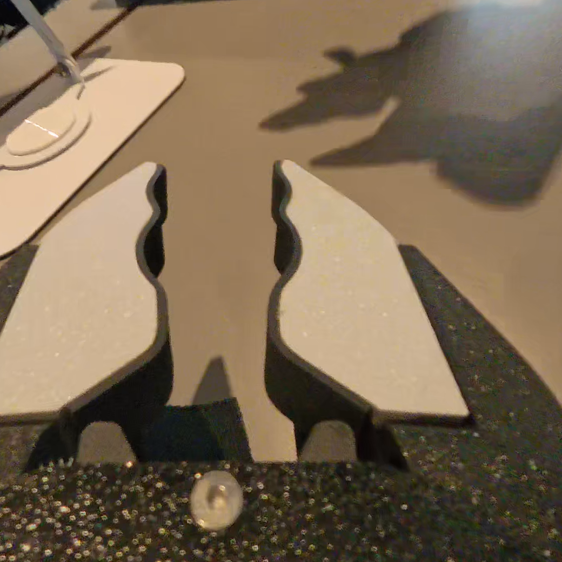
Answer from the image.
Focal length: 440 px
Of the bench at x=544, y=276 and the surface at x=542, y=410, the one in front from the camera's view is the surface at x=542, y=410.
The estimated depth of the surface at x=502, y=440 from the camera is 6.8cm.
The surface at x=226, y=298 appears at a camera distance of 21.5cm.
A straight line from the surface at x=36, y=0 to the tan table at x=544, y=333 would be 230.6cm long.
